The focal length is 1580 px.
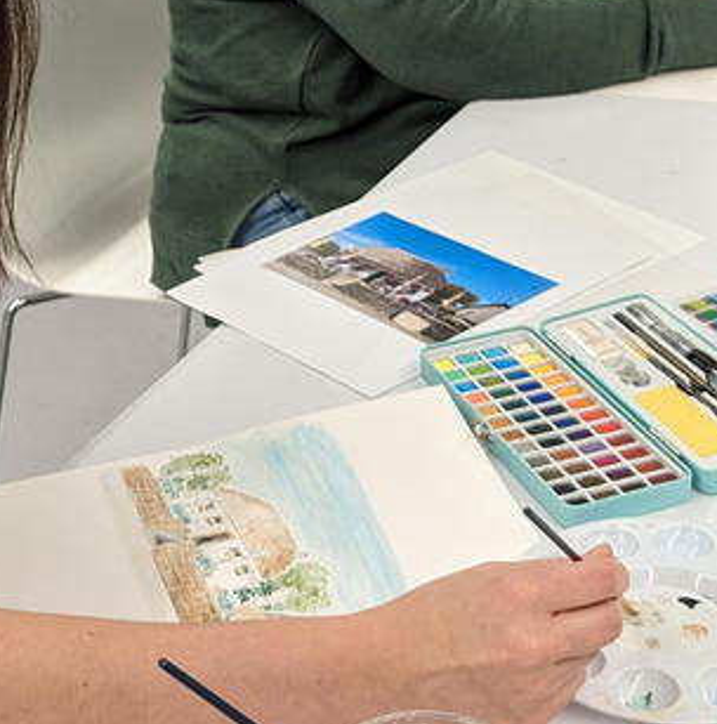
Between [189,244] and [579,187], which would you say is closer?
[579,187]

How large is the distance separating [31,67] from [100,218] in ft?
2.96

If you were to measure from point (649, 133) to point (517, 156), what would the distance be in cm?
13

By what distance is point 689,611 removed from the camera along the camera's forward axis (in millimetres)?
890

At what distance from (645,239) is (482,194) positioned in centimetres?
16

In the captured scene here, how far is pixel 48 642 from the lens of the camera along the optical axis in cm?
80

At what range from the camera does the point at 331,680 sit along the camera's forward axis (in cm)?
80

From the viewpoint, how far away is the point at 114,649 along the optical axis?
80cm

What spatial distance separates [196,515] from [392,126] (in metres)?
0.83

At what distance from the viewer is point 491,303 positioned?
1.22 metres

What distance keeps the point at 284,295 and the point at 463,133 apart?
369 millimetres

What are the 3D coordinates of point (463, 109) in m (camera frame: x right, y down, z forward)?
(0.11, -0.25, 1.59)

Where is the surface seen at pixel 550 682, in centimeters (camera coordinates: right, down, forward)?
(9, 16, 81)

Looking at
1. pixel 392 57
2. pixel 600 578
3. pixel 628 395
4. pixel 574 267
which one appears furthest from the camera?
pixel 392 57

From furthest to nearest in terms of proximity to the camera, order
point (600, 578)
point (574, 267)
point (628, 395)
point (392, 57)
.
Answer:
1. point (392, 57)
2. point (574, 267)
3. point (628, 395)
4. point (600, 578)

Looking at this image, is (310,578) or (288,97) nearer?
(310,578)

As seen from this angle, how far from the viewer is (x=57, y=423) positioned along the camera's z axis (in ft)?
7.92

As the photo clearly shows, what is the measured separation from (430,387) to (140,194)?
1.07 metres

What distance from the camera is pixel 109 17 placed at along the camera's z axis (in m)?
2.06

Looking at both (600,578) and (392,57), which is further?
(392,57)

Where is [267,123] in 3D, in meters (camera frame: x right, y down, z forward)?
(-0.10, -0.26, 1.73)

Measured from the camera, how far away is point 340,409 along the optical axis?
1084 mm

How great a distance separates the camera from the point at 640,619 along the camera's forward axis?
885mm
